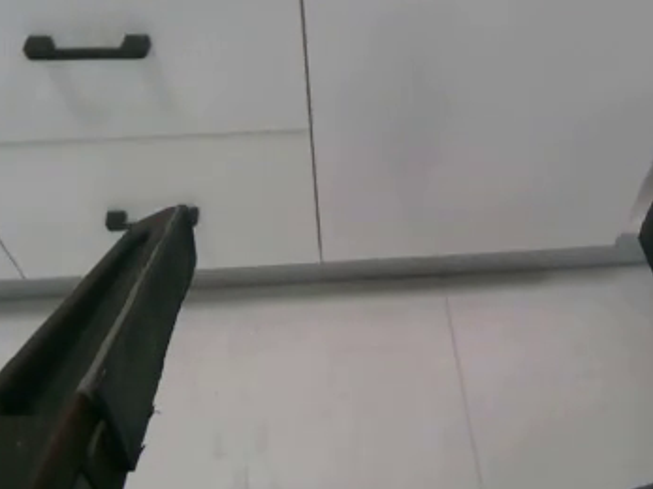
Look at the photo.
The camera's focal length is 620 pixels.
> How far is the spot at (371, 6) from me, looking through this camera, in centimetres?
Close to 54.2 cm.
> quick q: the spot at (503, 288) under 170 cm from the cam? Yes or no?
Yes
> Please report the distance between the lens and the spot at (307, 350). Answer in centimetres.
I'd estimate 84.0 cm.
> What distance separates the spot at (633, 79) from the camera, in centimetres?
The camera is 61.7 cm from the spot at (633, 79).
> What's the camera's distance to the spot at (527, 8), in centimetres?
It's about 55.1 cm away.
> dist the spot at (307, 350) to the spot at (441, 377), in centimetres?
18.3 cm or so.
